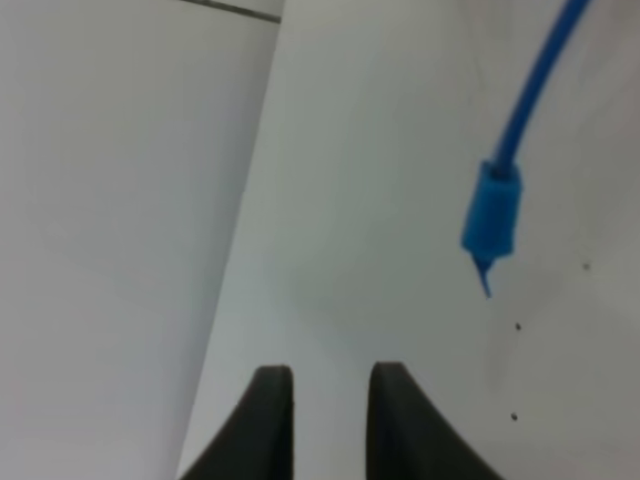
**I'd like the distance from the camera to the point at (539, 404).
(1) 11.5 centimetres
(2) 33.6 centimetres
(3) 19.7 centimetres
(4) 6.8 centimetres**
(3)

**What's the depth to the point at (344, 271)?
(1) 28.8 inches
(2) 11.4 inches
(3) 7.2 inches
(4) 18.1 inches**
(2)

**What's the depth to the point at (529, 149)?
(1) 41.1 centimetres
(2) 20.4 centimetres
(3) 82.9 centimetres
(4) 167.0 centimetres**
(2)

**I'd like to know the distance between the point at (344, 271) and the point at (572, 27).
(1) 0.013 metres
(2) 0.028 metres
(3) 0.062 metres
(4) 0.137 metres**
(4)

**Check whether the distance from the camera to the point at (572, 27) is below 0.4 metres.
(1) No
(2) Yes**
(2)

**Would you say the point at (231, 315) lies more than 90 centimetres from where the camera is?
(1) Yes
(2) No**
(2)

